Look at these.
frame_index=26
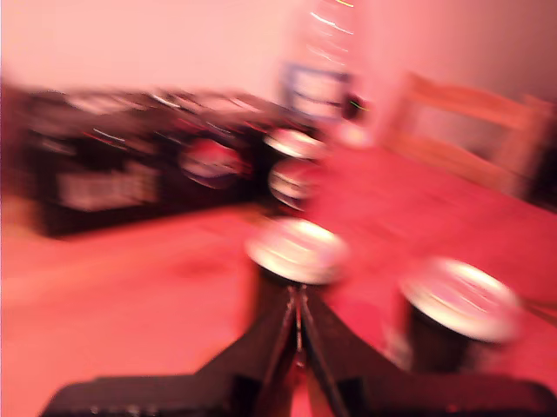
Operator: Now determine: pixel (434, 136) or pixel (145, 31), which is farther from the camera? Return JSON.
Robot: {"result": "pixel (434, 136)"}
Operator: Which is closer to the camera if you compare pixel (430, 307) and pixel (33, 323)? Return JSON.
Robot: {"result": "pixel (430, 307)"}
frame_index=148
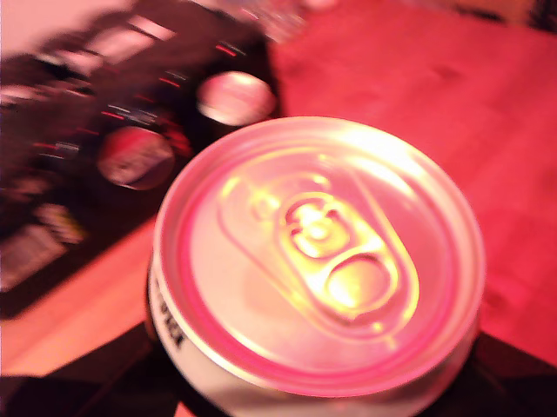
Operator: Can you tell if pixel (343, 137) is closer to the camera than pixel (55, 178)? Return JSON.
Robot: {"result": true}
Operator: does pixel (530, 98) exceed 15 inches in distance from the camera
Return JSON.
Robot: {"result": true}
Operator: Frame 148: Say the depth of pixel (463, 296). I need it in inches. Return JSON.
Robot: {"result_in": 2.7}
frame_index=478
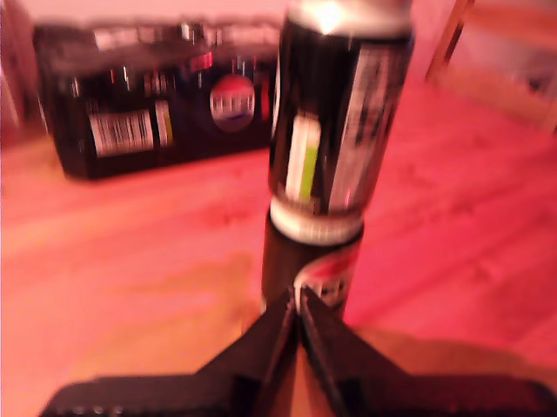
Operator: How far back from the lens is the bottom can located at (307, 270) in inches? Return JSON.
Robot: {"result_in": 9.4}
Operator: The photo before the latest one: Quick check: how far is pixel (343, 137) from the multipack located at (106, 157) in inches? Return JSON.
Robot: {"result_in": 12.7}
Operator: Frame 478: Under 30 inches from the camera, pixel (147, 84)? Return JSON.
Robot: {"result": true}
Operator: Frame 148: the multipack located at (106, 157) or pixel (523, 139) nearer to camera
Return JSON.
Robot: {"result": "multipack located at (106, 157)"}
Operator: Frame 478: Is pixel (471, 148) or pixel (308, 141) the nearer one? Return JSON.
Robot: {"result": "pixel (308, 141)"}
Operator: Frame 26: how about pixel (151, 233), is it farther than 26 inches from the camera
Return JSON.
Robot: {"result": false}
